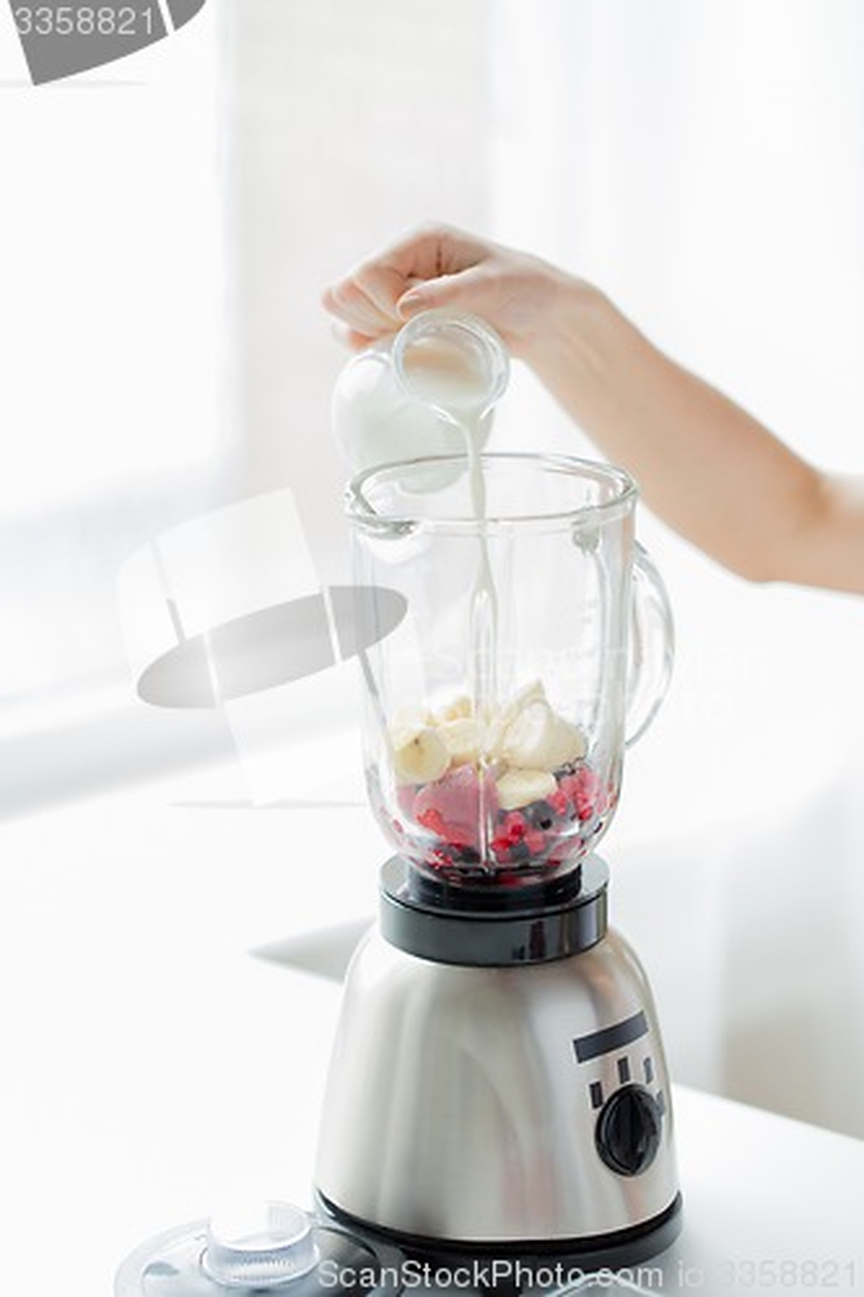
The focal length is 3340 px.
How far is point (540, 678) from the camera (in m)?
1.61
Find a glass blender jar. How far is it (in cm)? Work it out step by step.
Location: (504, 657)
Opposite edges: (499, 880), (509, 455)
Size in the image = sqrt((509 - 499)^2 + (880 - 455)^2) = 425 px
Physical size ≈ 20.4 cm
Distance = focal length * physical size / size in the image = 3340 * 20.4 / 425 = 160.3 cm
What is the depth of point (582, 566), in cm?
159.4
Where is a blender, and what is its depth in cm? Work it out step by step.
Location: (502, 875)
Opposite edges: (502, 455), (502, 1256)
Size in the image = 1256 - 455 = 801 px
Physical size ≈ 38.2 cm
Distance = focal length * physical size / size in the image = 3340 * 38.2 / 801 = 159.3 cm
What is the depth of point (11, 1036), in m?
1.93
